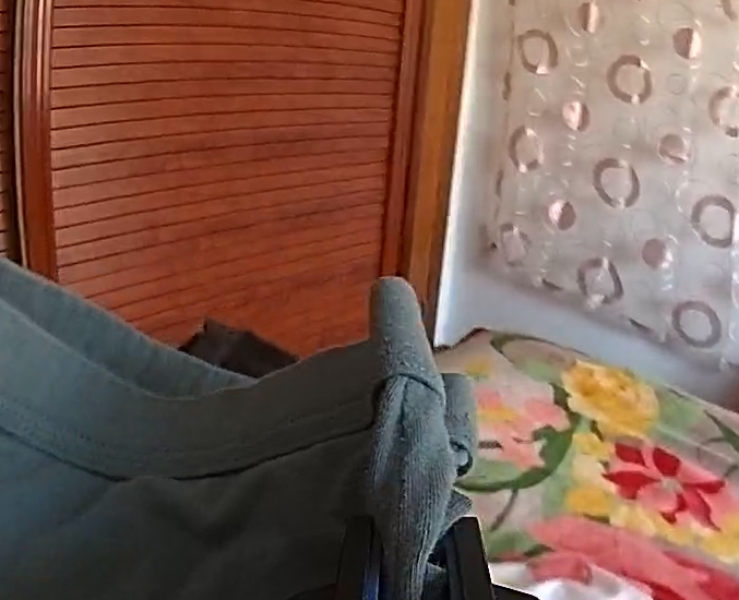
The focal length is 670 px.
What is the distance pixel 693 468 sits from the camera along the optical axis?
1.04m

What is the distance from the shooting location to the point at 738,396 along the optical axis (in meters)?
1.84

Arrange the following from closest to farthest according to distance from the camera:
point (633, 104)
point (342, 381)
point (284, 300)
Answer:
point (342, 381) → point (284, 300) → point (633, 104)

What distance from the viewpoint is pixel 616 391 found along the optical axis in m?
1.28

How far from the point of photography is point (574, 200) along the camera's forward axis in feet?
6.92

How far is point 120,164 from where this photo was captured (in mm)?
869

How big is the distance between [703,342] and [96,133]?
5.543 feet

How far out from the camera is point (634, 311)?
80.04 inches

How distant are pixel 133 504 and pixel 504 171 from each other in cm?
220.4

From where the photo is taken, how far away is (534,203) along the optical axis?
2.20 meters

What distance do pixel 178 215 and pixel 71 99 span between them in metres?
0.24

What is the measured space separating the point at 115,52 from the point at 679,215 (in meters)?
1.59

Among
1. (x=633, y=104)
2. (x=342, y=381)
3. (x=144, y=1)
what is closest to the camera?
(x=342, y=381)

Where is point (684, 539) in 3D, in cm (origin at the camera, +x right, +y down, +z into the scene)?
(42.2, 31.2, 86.7)

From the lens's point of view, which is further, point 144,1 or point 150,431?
point 144,1

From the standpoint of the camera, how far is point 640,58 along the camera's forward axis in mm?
1870

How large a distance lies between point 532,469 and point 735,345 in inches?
45.17

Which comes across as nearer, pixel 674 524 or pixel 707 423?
pixel 674 524

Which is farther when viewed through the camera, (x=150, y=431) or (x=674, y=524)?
(x=674, y=524)

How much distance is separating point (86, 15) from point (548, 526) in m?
0.85

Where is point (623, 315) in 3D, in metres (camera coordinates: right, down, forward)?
(0.749, 0.036, 2.061)

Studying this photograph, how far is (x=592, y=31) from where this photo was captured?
76.52 inches

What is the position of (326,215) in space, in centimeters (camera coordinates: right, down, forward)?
(-7.1, -14.2, 121.2)
